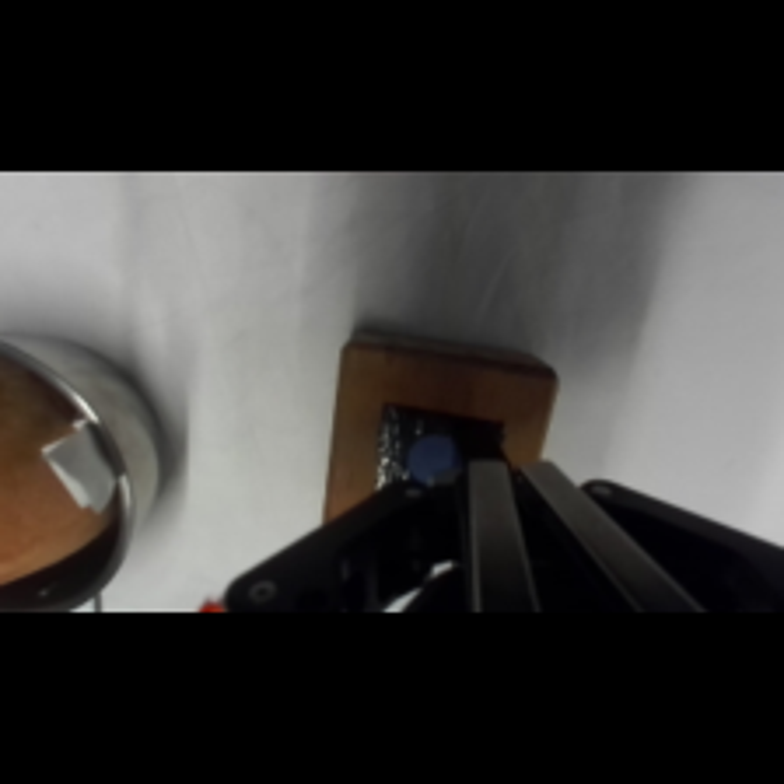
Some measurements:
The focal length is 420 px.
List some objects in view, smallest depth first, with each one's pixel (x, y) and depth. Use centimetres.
- white paper piece: [78, 460]; 15.4 cm
- brown wooden block: [376, 372]; 16.7 cm
- silver metal bowl: [124, 421]; 18.1 cm

